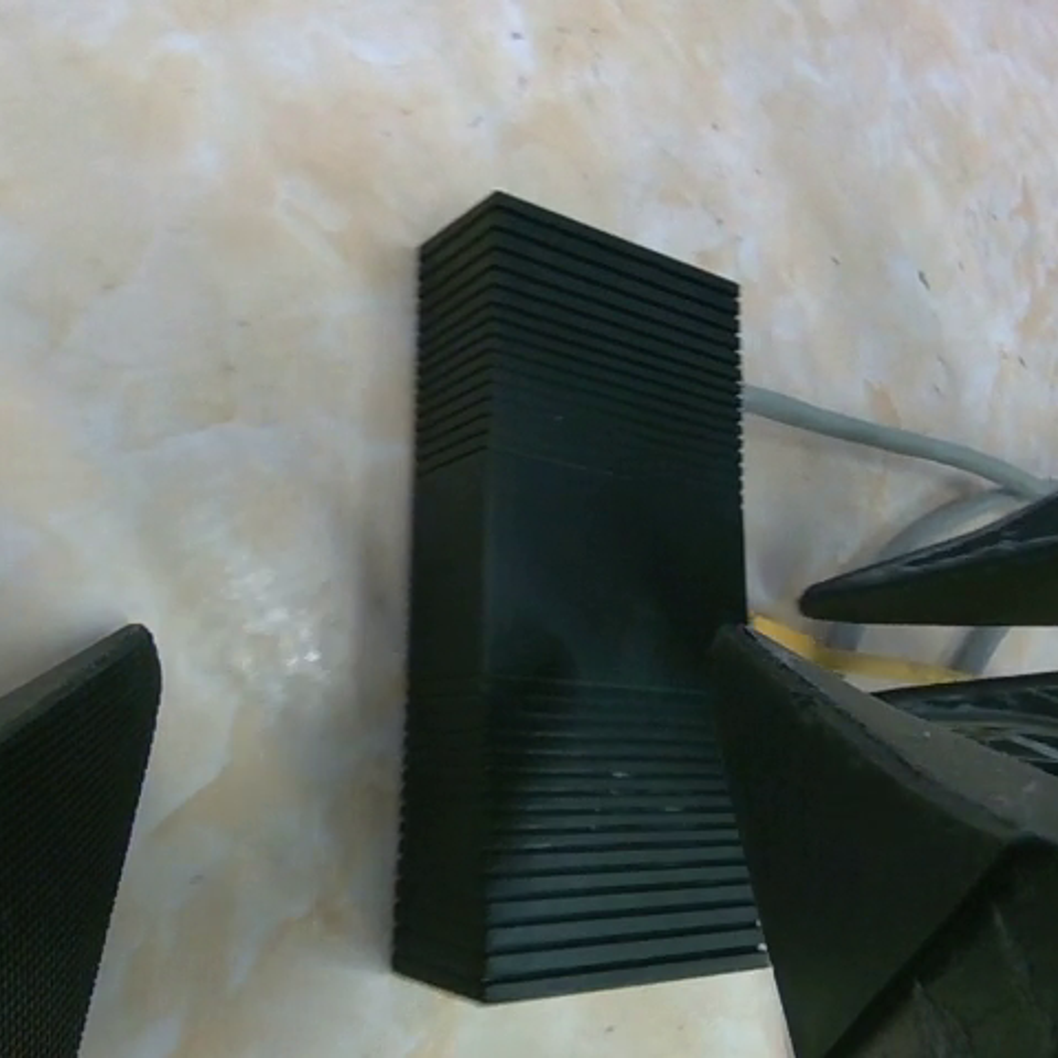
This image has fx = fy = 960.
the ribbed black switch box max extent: 139 millimetres
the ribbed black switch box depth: 158 millimetres
